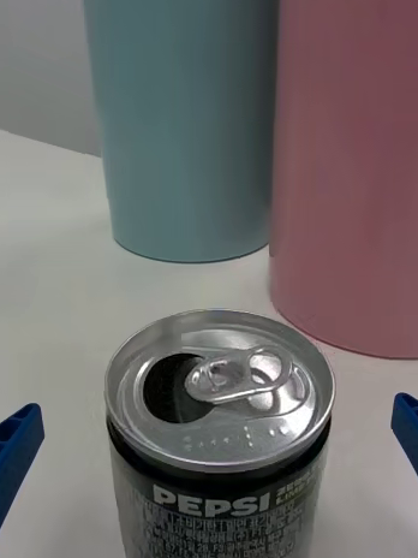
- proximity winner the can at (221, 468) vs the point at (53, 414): can at (221, 468)
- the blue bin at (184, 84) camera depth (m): 0.308
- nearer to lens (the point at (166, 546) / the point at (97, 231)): point at (166, 546)
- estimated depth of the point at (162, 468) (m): 0.093
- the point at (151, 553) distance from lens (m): 0.109
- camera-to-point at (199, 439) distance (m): 0.095
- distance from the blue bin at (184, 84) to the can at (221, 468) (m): 0.273
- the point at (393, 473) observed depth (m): 0.204
